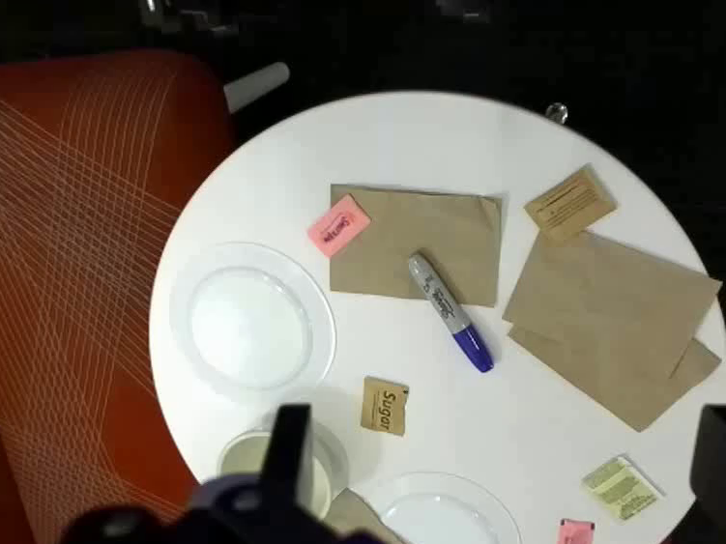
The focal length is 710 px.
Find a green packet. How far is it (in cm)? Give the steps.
Location: (623, 488)
Edge pixels: (603, 506), (639, 470)
Size in the image = √((639 - 603)² + (506 - 470)²) = 51 px
Actual size ≈ 5.4 cm
Depth = focal length × actual size / size in the image = 710 × 5.4 / 51 = 75.2 cm
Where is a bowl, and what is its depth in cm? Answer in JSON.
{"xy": [239, 452], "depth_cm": 79.3}
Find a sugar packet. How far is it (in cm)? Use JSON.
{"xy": [383, 406], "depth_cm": 75.7}
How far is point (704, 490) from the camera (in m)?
0.155
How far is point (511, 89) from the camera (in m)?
1.348
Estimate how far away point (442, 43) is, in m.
1.346
